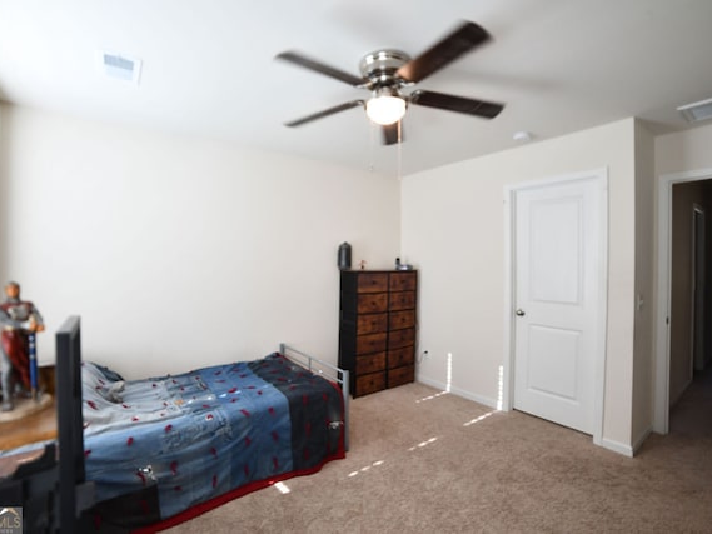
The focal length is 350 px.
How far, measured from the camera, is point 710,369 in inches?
189

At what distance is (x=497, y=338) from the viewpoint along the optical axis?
11.5ft

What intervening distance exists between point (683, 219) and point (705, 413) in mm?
1938

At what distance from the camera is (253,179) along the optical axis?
3.33 m

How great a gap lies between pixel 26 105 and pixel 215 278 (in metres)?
1.80

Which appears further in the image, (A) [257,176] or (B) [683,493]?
(A) [257,176]

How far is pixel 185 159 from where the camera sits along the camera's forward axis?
298 centimetres

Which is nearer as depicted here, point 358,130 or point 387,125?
point 387,125

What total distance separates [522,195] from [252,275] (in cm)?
272

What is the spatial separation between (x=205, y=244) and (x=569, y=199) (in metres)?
3.22

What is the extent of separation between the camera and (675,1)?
1.48m

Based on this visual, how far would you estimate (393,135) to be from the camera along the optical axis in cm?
225

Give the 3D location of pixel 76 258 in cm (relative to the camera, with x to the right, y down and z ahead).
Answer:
(-211, -7, 255)

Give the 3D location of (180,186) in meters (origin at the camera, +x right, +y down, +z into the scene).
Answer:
(-1.52, -0.69, 2.96)

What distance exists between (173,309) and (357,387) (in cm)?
196

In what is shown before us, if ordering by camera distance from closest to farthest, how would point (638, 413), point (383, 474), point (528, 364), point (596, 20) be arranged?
point (596, 20), point (383, 474), point (638, 413), point (528, 364)

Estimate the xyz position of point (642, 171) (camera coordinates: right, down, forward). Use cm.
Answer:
(221, -74, 279)

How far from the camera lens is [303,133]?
2920 mm

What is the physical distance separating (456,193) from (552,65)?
1.95 meters

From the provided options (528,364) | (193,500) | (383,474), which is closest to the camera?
(193,500)

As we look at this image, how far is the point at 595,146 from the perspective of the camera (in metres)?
2.85

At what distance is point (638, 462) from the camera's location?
2.60 meters
